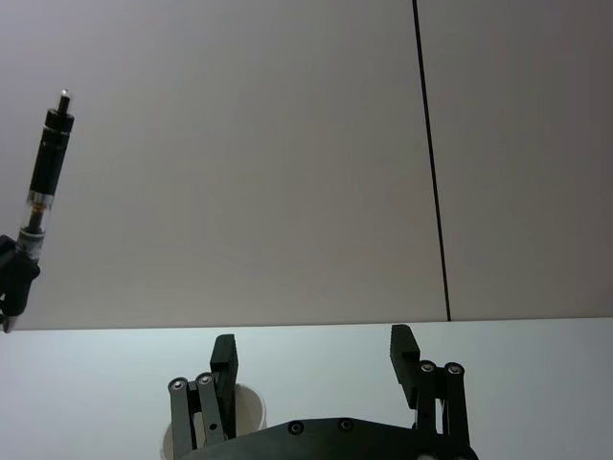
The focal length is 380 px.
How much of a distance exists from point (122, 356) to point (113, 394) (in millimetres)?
98

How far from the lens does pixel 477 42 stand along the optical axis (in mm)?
391

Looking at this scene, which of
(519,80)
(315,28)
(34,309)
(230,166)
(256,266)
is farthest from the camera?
(34,309)

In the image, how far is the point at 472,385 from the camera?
1.422 ft

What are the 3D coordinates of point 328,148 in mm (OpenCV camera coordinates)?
(30, -105, 481)

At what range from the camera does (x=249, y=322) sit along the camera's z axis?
642 millimetres

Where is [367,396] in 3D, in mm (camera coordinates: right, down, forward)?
(76, 200, 453)

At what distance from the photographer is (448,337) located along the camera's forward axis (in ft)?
1.67

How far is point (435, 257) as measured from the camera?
0.51m

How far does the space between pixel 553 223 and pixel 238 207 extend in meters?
0.41

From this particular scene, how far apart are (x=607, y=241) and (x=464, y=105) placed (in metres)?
0.23

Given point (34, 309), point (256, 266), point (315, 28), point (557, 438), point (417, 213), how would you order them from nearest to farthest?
point (557, 438) → point (315, 28) → point (417, 213) → point (256, 266) → point (34, 309)

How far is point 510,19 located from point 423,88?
10.1 centimetres

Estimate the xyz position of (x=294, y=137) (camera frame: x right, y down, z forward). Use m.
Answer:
(-0.013, -0.120, 0.487)

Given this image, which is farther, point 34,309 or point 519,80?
point 34,309

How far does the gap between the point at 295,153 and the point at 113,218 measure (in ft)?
1.12

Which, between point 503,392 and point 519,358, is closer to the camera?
point 503,392

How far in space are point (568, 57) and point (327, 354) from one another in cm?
45.0

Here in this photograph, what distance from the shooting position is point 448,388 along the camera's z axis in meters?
0.15

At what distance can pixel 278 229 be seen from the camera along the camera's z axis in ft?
1.81

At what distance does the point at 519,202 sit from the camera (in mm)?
446

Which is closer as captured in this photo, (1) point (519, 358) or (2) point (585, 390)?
(2) point (585, 390)

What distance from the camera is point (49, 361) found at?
27.10 inches
